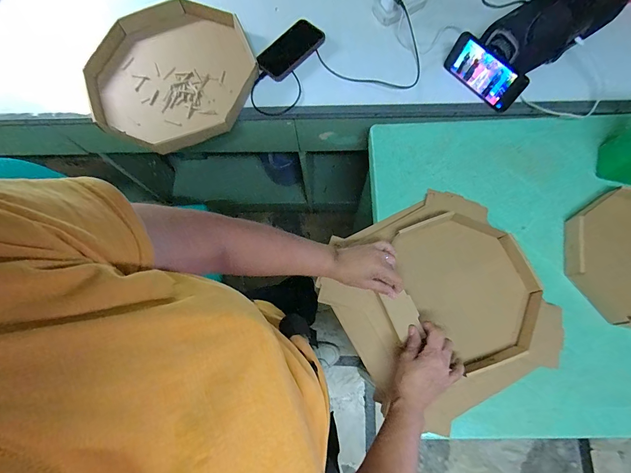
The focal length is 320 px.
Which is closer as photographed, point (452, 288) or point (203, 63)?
point (452, 288)

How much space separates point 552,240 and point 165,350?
0.691 metres

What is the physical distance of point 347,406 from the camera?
1.181 meters

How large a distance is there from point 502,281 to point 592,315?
18.3 cm

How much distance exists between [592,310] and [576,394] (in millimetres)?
154

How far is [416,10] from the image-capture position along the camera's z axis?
2.426 feet

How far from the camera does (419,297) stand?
23.65 inches

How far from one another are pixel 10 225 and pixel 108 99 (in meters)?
0.735

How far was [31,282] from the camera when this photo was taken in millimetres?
157

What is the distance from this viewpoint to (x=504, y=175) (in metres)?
0.661

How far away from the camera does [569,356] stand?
56.6cm

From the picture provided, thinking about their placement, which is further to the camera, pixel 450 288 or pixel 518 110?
pixel 518 110

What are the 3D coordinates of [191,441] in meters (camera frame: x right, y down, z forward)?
(-0.069, 0.114, 0.181)

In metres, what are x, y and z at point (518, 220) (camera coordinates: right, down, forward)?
(0.395, -0.030, 0.632)

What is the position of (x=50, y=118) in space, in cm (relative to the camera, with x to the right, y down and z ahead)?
(-61.5, -27.3, 75.5)

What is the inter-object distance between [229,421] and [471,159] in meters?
0.656

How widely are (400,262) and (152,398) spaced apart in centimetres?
51.3

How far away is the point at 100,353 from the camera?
16.3 centimetres

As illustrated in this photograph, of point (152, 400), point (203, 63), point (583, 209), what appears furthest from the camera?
point (203, 63)

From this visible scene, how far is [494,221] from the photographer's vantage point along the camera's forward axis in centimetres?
63.4

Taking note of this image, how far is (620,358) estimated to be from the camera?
0.567 meters

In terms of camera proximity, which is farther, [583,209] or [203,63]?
[203,63]

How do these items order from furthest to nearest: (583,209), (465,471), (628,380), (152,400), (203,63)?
(465,471) > (203,63) > (583,209) > (628,380) > (152,400)
